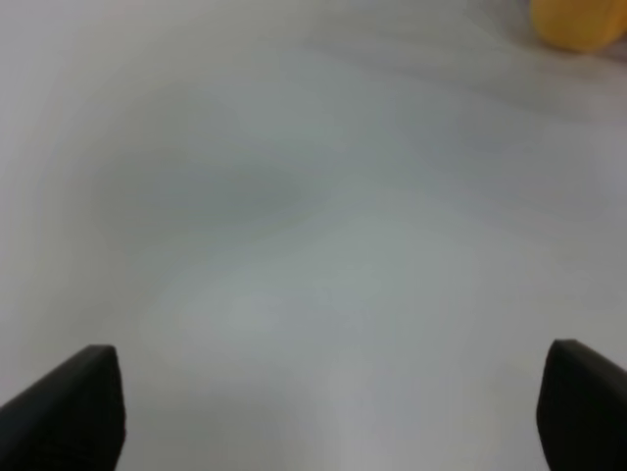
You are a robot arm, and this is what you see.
Q: What distance is the spot at pixel (x=276, y=433) from the camera at (cm)? Just the number.
A: 35.3
Q: If I'm looking through this camera, how far away is the yellow fruit located at (x=579, y=26) (cm)? Just the number.
A: 44.8
Q: What's the length of the vector from the yellow fruit located at (x=579, y=26) to the spot at pixel (x=164, y=340) (cm)? Just the number.
A: 37.6
Q: Which one is farther, camera-wise: the spot at pixel (x=164, y=340) or the spot at pixel (x=562, y=419)?
A: spot at pixel (x=164, y=340)
Q: How much distance separates the camera from the spot at pixel (x=303, y=455) (cm)? Just the number.
A: 34.6
